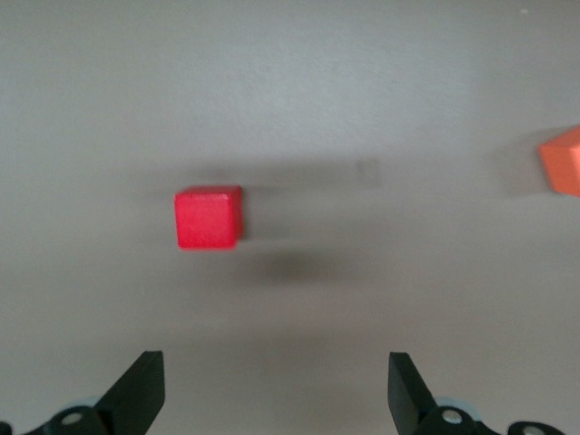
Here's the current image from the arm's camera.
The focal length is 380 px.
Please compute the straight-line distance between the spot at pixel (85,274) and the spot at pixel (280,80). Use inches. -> Estimated: 10.9 in.
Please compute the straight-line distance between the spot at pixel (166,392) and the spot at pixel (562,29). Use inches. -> Estimated: 21.1 in.
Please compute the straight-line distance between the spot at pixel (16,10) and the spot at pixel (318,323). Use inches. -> Estimated: 16.0 in.
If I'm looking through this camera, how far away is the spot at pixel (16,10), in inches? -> Its depth is about 13.5 in.
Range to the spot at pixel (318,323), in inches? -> Its depth is about 15.9 in.
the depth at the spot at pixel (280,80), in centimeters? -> 35.1 cm from the camera.
